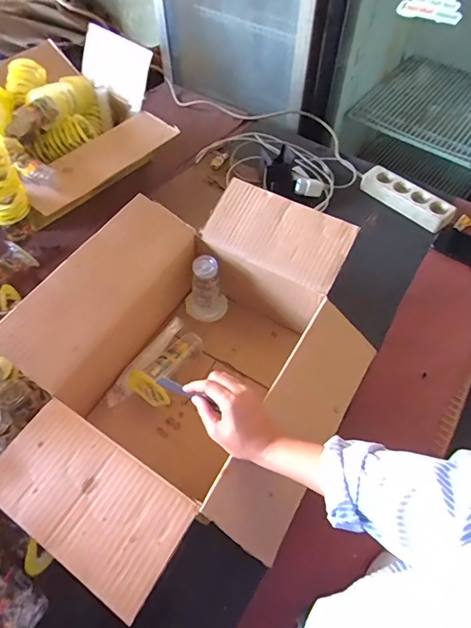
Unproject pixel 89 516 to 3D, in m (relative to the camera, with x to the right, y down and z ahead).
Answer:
(-0.160, 0.220, 0.456)

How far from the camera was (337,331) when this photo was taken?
2.037ft

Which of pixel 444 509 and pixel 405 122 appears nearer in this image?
pixel 444 509

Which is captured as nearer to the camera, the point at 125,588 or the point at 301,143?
the point at 125,588

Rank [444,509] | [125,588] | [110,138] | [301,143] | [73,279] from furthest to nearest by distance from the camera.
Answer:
[301,143], [110,138], [73,279], [125,588], [444,509]

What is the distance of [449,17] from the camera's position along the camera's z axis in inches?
30.29

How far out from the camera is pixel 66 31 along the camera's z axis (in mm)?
986

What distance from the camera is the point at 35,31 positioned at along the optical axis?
1016mm

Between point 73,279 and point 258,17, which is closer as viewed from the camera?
point 73,279

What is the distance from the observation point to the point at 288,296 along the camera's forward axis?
0.66 m

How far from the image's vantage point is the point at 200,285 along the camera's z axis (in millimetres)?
669

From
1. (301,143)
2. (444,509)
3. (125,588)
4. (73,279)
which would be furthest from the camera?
(301,143)

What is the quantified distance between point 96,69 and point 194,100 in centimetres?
28.0

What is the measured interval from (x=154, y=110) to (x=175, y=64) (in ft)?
0.70

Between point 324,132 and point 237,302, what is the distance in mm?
584

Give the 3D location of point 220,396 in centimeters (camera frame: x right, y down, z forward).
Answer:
(-1.8, 9.4, 47.8)

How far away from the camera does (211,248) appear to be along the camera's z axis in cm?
67.6

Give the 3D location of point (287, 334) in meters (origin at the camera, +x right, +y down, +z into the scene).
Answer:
(0.089, 0.035, 0.722)

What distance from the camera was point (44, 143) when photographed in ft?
2.65

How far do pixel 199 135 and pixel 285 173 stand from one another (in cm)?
38.1

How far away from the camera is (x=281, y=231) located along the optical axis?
25.56 inches

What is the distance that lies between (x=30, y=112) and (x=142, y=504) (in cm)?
69.7

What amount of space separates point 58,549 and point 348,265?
654 mm
